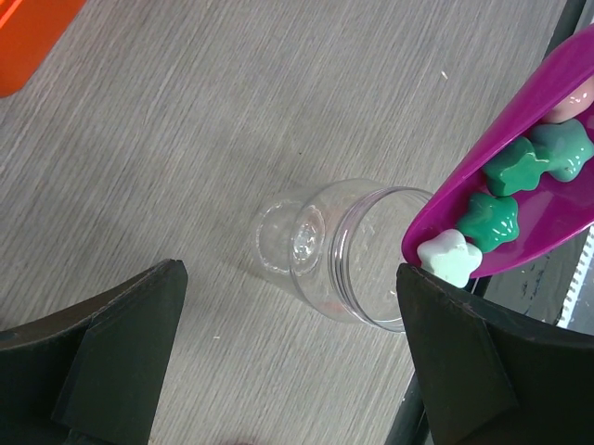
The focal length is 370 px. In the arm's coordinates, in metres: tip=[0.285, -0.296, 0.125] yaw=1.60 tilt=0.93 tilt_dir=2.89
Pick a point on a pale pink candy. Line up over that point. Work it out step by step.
Pale pink candy: at (580, 99)
Spot straight below the gripper: (236, 251)
Gap right in the picture: about 0.091 m
Gap up in the picture: about 0.063 m
Picture right, in the arm's axes = (cos(yaw), sin(yaw)) = (cos(1.60), sin(1.60)) = (-0.029, 1.000)
Picture up, in the arm's axes = (-sin(yaw), cos(yaw)) = (-1.000, -0.029)
Move = gap right * picture right + gap up * picture up = 0.091 * (-0.029, 1.000) + 0.063 * (-1.000, -0.029) = (-0.066, 0.089) m
Goal = tip + move = (0.285, -0.296) + (-0.066, 0.089) = (0.219, -0.207) m
Length of the move = sqrt((-0.066)^2 + 0.089^2) = 0.111 m
Lined up before the move (within 0.02 m)? 0.111 >= 0.02, so no
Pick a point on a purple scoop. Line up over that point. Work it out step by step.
Purple scoop: at (555, 210)
Spot straight below the gripper: (236, 251)
Gap right in the picture: about 0.092 m
Gap up in the picture: about 0.023 m
Picture right, in the arm's axes = (cos(yaw), sin(yaw)) = (cos(1.60), sin(1.60)) = (-0.029, 1.000)
Picture up, in the arm's axes = (-sin(yaw), cos(yaw)) = (-1.000, -0.029)
Move = gap right * picture right + gap up * picture up = 0.092 * (-0.029, 1.000) + 0.023 * (-1.000, -0.029) = (-0.026, 0.091) m
Goal = tip + move = (0.285, -0.296) + (-0.026, 0.091) = (0.259, -0.205) m
Length of the move = sqrt((-0.026)^2 + 0.091^2) = 0.095 m
Lined up before the move (within 0.02 m)? 0.095 >= 0.02, so no
